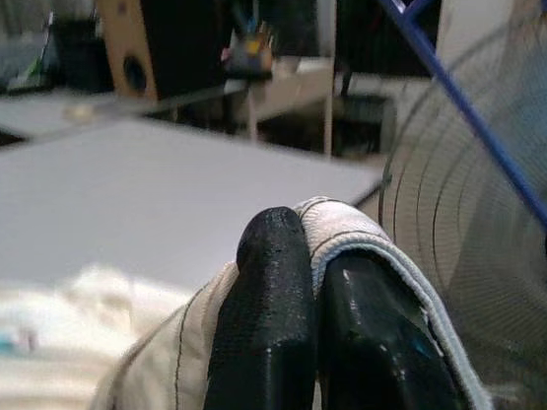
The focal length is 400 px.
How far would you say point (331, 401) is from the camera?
66mm

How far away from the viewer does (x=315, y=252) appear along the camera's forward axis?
0.243 feet

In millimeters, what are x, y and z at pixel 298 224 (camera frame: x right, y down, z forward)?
(5, 4, 83)

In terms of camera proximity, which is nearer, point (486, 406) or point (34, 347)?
point (486, 406)

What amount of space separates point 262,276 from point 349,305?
0.048 ft

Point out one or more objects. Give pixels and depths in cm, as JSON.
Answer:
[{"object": "cloth", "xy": [351, 233], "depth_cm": 7.6}]

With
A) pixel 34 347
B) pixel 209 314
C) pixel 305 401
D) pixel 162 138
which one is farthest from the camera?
pixel 162 138

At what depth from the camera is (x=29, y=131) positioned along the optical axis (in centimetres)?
91.9

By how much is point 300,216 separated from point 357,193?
0.497m

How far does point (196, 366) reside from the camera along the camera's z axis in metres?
0.108

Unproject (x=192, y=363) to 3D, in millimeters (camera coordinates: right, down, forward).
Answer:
(-22, 42, 108)

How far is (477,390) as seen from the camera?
66mm

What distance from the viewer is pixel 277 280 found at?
0.212 feet

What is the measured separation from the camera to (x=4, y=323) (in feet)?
0.996

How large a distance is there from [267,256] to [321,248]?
0.011m

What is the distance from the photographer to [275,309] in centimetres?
6.0

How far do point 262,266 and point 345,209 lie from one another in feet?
0.100

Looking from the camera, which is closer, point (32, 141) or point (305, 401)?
point (305, 401)
